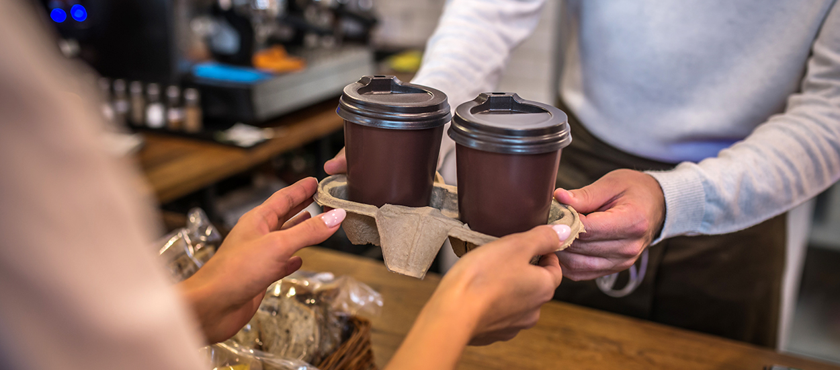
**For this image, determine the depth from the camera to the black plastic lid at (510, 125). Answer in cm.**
51.7 centimetres

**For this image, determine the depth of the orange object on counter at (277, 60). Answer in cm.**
139.1 centimetres

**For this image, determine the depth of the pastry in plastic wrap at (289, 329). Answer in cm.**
65.5 centimetres

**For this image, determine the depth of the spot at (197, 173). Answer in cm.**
113.2 centimetres

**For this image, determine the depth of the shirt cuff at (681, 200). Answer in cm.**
66.5 centimetres

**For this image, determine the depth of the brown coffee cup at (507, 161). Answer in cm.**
52.3 centimetres

